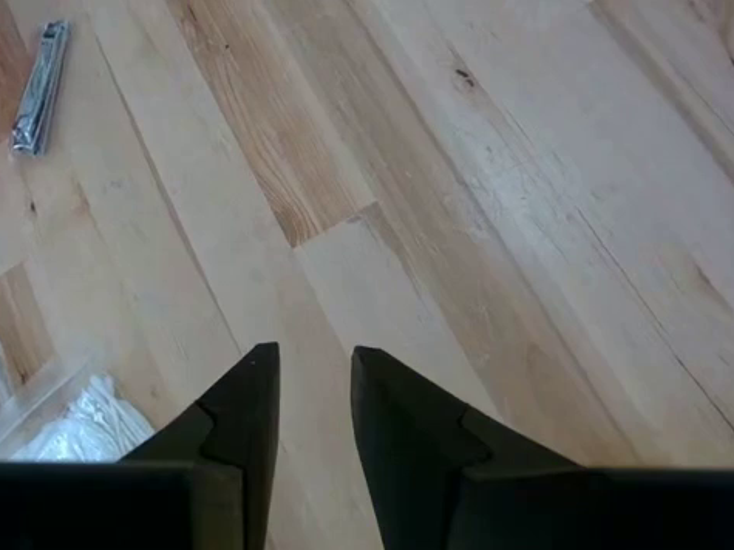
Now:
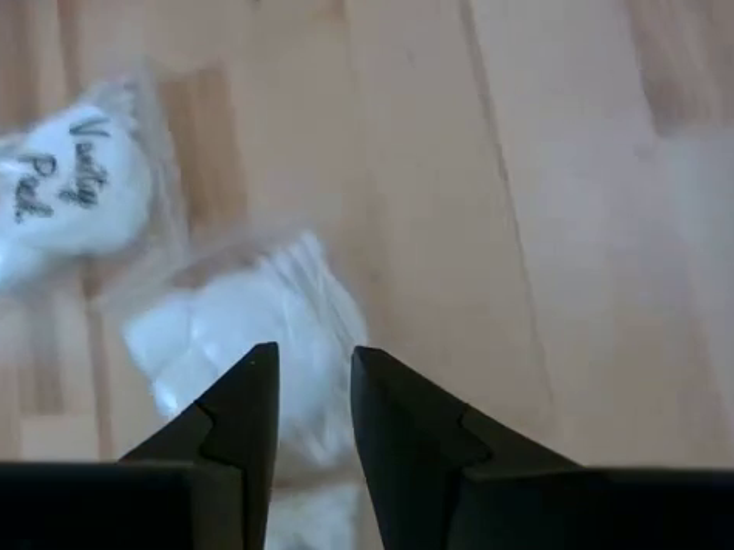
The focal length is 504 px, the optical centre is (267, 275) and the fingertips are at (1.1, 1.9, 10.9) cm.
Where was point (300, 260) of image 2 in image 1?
[97, 396]
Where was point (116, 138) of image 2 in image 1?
out of view
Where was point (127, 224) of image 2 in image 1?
out of view
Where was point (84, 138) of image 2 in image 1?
out of view
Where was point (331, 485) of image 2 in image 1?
out of view
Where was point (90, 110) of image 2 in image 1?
out of view
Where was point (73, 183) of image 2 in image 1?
out of view
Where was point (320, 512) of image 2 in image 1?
out of view
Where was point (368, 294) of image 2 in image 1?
[151, 407]
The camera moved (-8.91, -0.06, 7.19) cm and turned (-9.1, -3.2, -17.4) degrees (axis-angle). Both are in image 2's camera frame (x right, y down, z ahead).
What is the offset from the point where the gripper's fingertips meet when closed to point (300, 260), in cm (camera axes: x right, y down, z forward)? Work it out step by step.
Match in image 1: (97, 396)
Lens distortion: small
Corrected for the turn = (97, 396) rotated by (9.1, 3.2, 17.4) degrees = (115, 264)
Parallax in x = 115 - 300 = -185 px
Pixels from centre = 115 - 267 = -152 px
Depth = (focal length * move right - pixels from centre * move ahead) / parallax = (504 * (-8.91) - (-152) * 7.19) / (-185) = (-4490.64 - (-1092.88)) / (-185) = -3397.76 / (-185) = 18.4 cm
Right of the camera = (x - centre x) * depth / focal length = (300 - 267) * 18.4 / 504 = 1.2 cm
Down from the camera = (y - centre y) * depth / focal length = (260 - 275) * 18.4 / 504 = -0.5 cm
From the fingertips = (right, down, depth) - fingertips = (1.2, -0.5, 18.4) - (1.1, 1.9, 10.9) = (0.1, -2.4, 7.5) cm
If I closed now, would that point be between the fingertips? no
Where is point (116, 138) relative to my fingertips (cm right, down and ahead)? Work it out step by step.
Match in image 1: out of view, so can't triangulate
Depth by eye: about 19.7 cm
Right of the camera = (x - centre x) * depth / focal length = (116 - 267) * 19.7 / 504 = -5.9 cm
Down from the camera = (y - centre y) * depth / focal length = (138 - 275) * 19.7 / 504 = -5.4 cm
From the fingertips = (right, down, depth) - fingertips = (-5.9, -5.4, 19.7) - (1.1, 1.9, 10.9) = (-7.0, -7.3, 8.8) cm
If I closed now, would that point be between the fingertips? no
